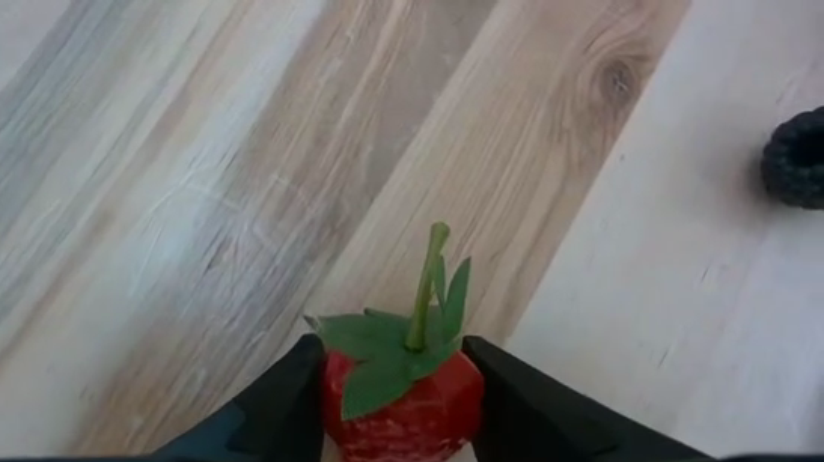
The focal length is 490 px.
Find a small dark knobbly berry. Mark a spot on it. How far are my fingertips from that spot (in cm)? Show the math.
Where the fingertips would meet: pixel (392, 361), depth: about 11.0 cm
Small dark knobbly berry: pixel (797, 155), depth: about 11.2 cm
Ahead = object depth - fingertip depth = 11.2 - 11.0 = 0.2 cm
Right of the fingertips: about 9.5 cm
Down from the fingertips: about -4.7 cm
Straight-line distance = sqrt(ahead^2 + right^2 + down^2) = sqrt(0.2^2 + 9.5^2 + (-4.7)^2) = 10.6 cm
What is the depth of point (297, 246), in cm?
11.0
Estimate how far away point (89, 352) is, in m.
0.105
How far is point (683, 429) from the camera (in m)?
0.113
